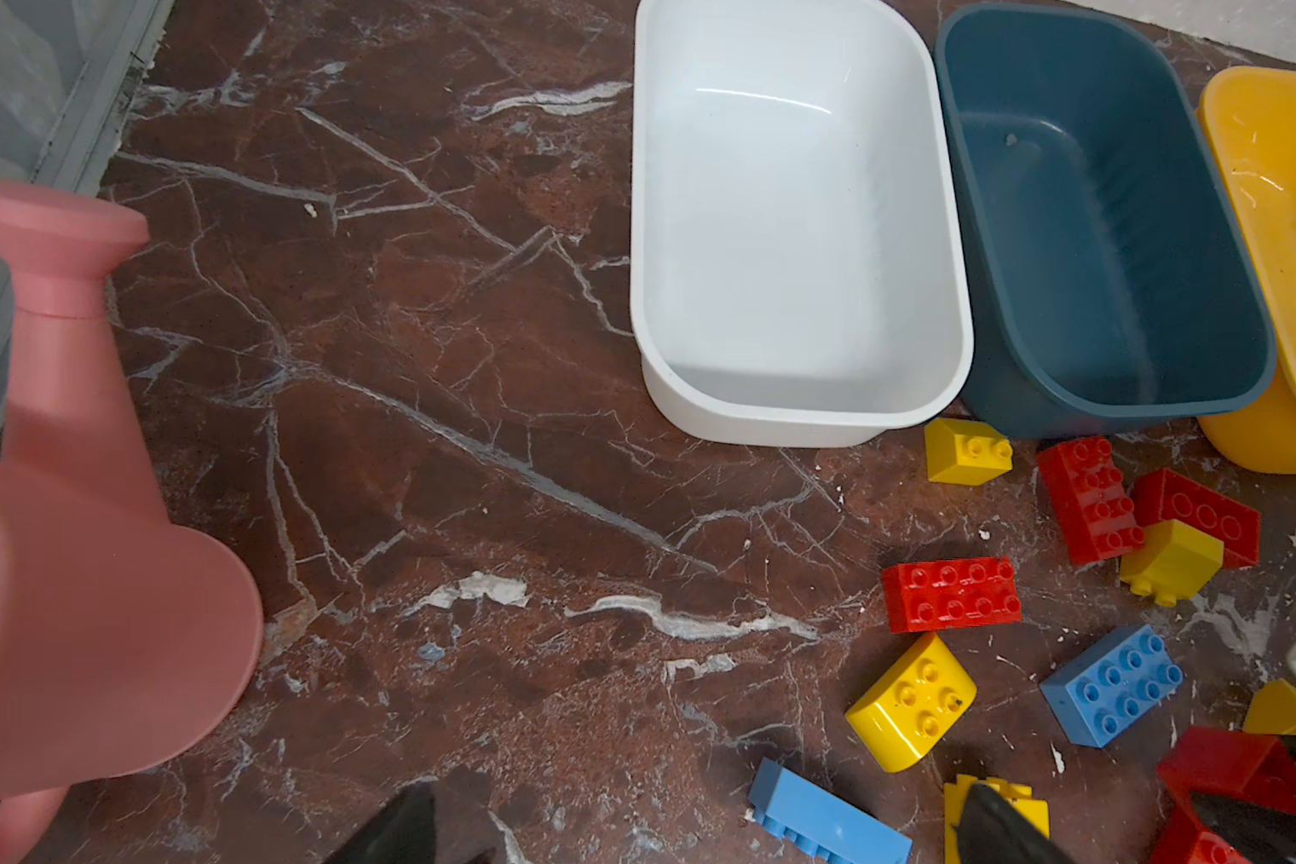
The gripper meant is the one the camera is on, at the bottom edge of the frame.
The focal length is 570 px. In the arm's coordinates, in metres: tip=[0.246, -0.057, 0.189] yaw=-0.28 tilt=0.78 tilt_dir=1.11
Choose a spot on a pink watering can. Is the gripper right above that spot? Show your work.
Pink watering can: pixel (41, 562)
Where the gripper would land: (621, 737)
Offset right in the picture: about -0.165 m
Offset up in the picture: about 0.052 m
Picture right, in the arm's axes = (cos(yaw), sin(yaw)) = (cos(-0.28), sin(-0.28)) = (0.961, -0.276)
Picture up, in the arm's axes = (-sin(yaw), cos(yaw)) = (0.276, 0.961)
Move = offset right * picture right + offset up * picture up = -0.165 * (0.961, -0.276) + 0.052 * (0.276, 0.961) = (-0.144, 0.096) m
New position = tip + move = (0.246, -0.057) + (-0.144, 0.096) = (0.102, 0.039) m
Distance to move = sqrt((-0.144)^2 + 0.096^2) = 0.173 m
Lined up (within 0.02 m)? 0.173 >= 0.02, so no
